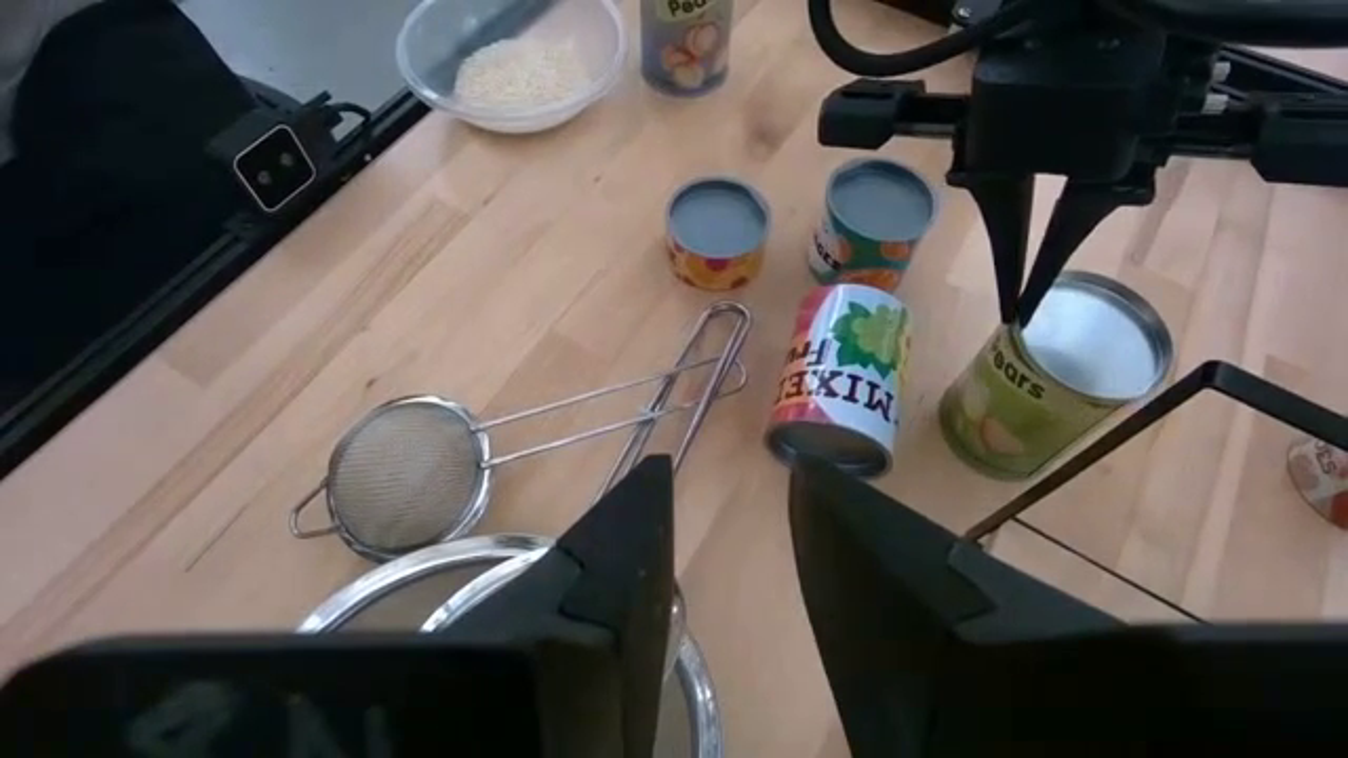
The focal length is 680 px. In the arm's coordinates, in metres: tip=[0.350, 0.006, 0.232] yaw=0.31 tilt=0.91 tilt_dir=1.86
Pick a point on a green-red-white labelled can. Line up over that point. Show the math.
Green-red-white labelled can: at (877, 220)
Going straight down, the gripper lands at: (682, 670)
Offset right in the picture ≈ 0.110 m
Offset up in the picture ≈ 0.235 m
Picture right, in the arm's axes = (cos(yaw), sin(yaw)) = (cos(0.31), sin(0.31)) = (0.952, 0.305)
Picture up, in the arm's axes = (-sin(yaw), cos(yaw)) = (-0.305, 0.952)
Move = offset right × picture right + offset up × picture up = 0.110 × (0.952, 0.305) + 0.235 × (-0.305, 0.952) = (0.033, 0.257) m
Goal = tip + move = (0.350, 0.006) + (0.033, 0.257) = (0.383, 0.263) m
Length of the move = √(0.033² + 0.257²) = 0.259 m
Already lined up (within 0.02 m)? 0.259 ≥ 0.02, so no
